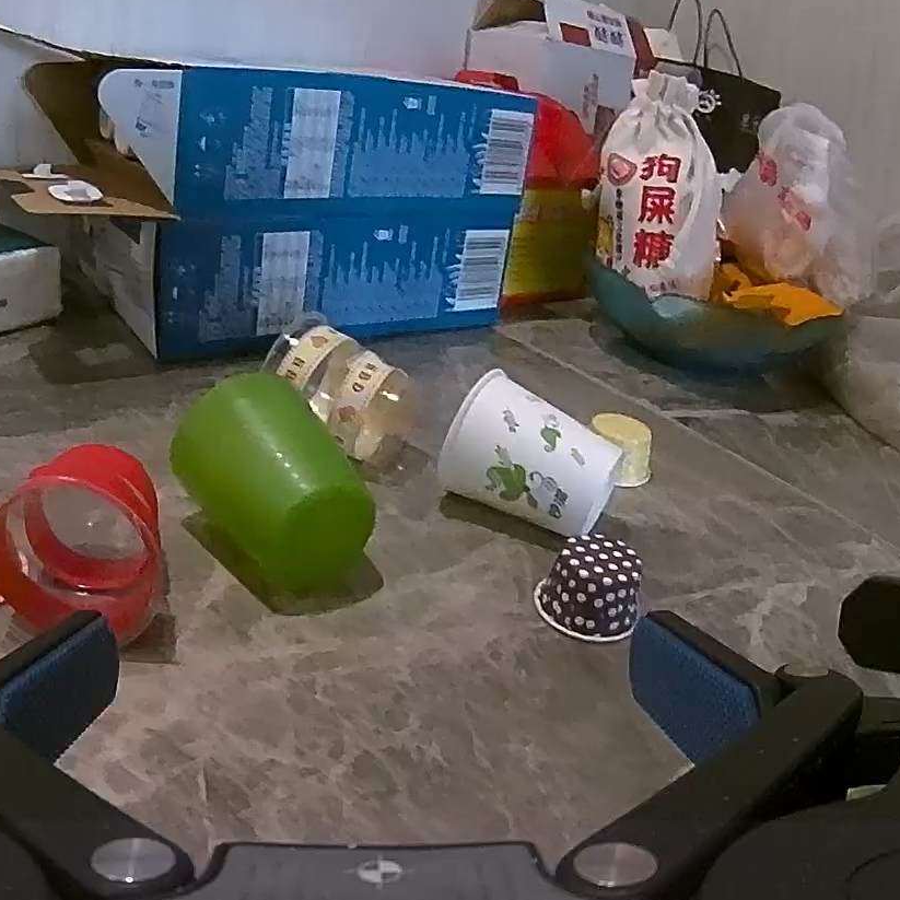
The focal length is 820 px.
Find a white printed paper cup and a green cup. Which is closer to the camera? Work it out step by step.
White printed paper cup: at (525, 448), depth ≈ 38.6 cm
Green cup: at (273, 493), depth ≈ 32.8 cm
Compare the depths: 32.8 < 38.6
Closer to the camera: green cup
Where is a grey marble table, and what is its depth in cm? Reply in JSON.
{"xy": [372, 706], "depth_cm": 29.1}
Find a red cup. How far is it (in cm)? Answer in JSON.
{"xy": [76, 549], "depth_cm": 35.0}
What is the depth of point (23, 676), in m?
0.10
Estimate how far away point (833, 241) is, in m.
0.58
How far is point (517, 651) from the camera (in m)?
0.33
